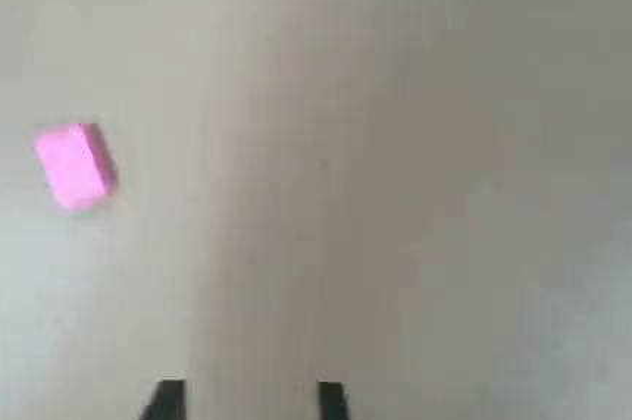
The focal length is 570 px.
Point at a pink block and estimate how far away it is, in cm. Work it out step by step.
Position in the image: (69, 150)
Opposite edges: (62, 127), (90, 204)
Size in the image = sqrt((90 - 62)^2 + (204 - 127)^2) = 82 px
Physical size ≈ 3.8 cm
Distance from the camera = focal length * physical size / size in the image = 570 * 3.8 / 82 = 26.4 cm
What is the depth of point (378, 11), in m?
0.266
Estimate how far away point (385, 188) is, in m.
0.277
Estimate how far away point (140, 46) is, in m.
0.266
